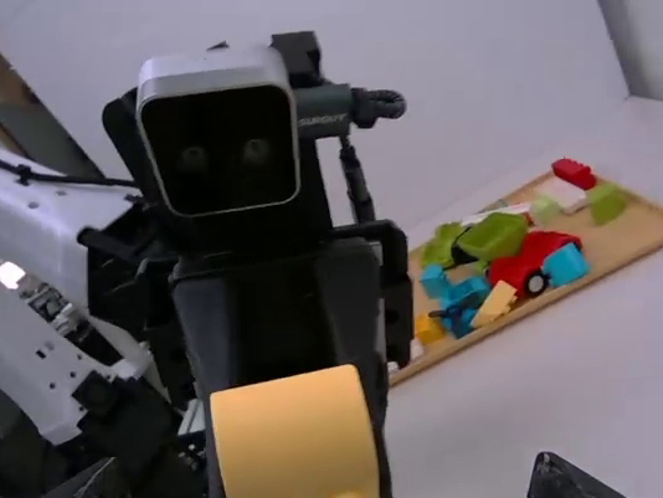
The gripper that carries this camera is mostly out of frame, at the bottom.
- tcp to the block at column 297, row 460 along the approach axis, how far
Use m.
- Close to 0.007 meters.
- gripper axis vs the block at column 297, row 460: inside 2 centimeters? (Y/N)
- Y.
